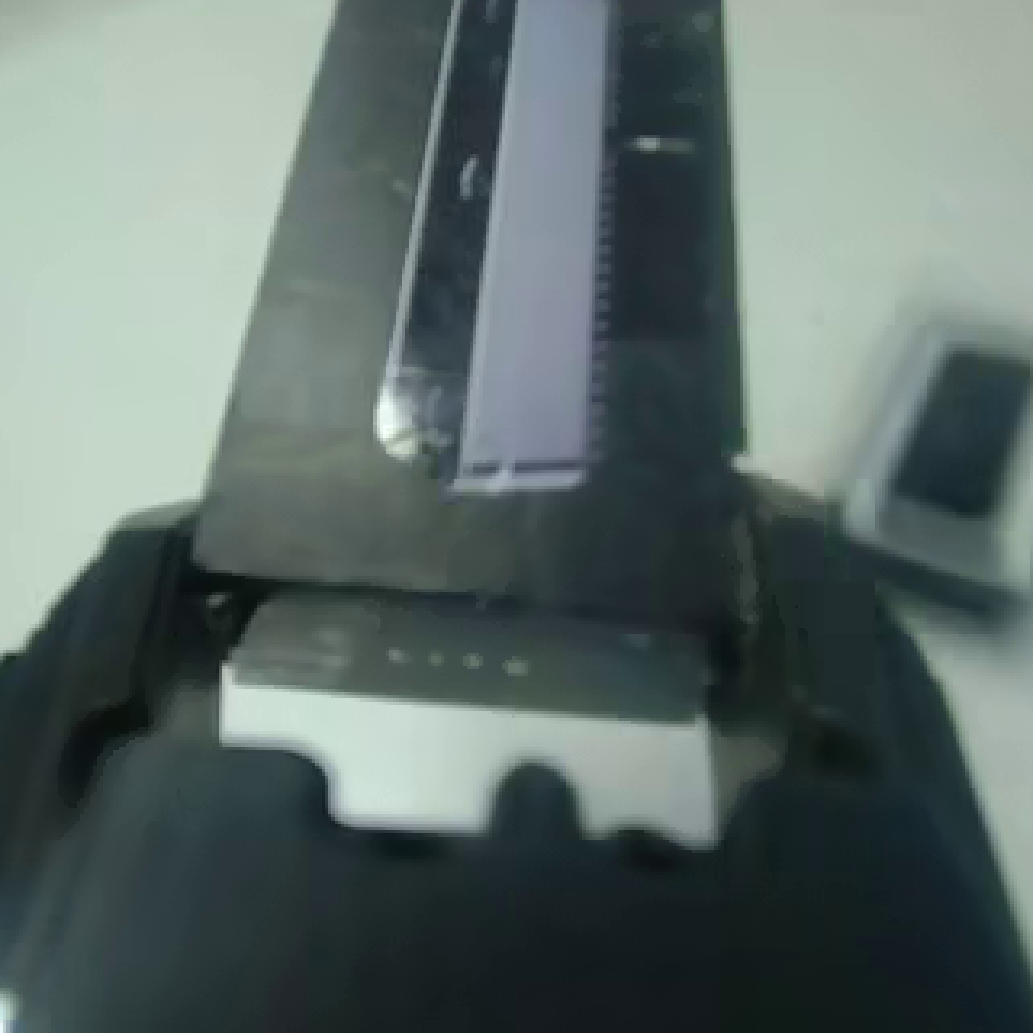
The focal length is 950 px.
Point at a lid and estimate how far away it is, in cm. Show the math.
Position in the image: (493, 246)
Edges: (275, 237), (732, 294)
Span in the image = sqrt((732 - 275)**2 + (294 - 237)**2) = 461 px
Physical span ~ 5.2 cm
Distance from the camera = focal length * physical span / span in the image = 950 * 5.2 / 461 = 10.7 cm
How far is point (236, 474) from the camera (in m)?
0.095
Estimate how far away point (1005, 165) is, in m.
0.429
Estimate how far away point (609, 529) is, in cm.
9.3
